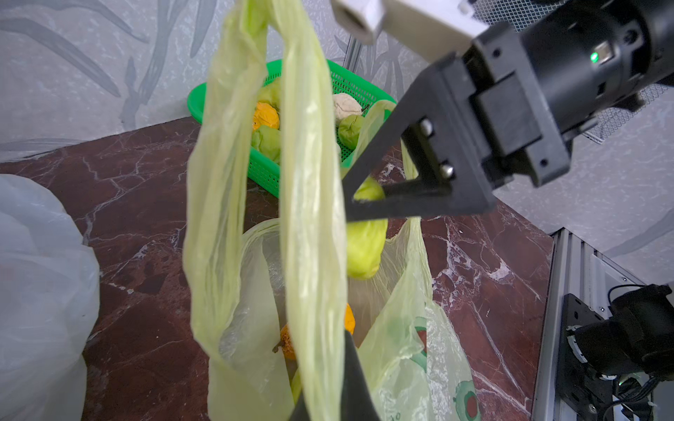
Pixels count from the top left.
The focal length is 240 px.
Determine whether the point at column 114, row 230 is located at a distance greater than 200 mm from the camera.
Yes
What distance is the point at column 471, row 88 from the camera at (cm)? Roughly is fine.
Its depth is about 10 cm.
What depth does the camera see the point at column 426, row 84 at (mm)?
101 mm.
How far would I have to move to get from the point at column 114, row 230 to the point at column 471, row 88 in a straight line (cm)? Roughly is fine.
It's about 40 cm.
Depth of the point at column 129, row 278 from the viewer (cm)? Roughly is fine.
Somewhere near 28 cm.
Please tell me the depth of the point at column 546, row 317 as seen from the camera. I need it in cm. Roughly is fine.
41 cm or so.
